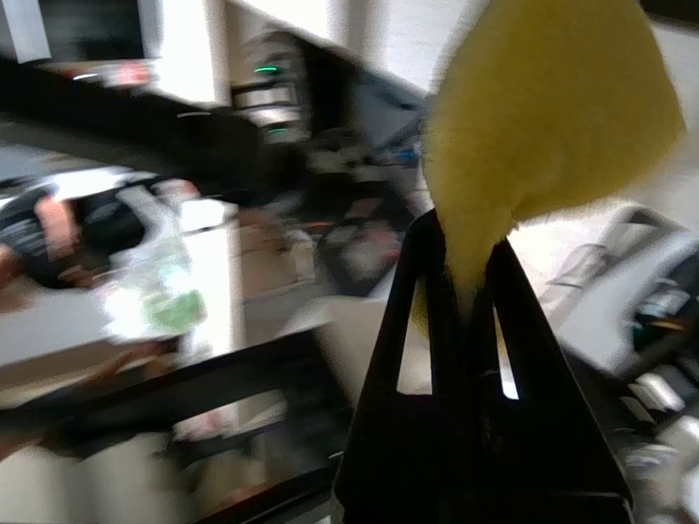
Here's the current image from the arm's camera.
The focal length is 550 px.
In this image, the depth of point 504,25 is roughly 9.8 centimetres.
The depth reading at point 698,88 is 26.2 centimetres.
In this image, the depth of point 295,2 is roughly 64.3 centimetres.
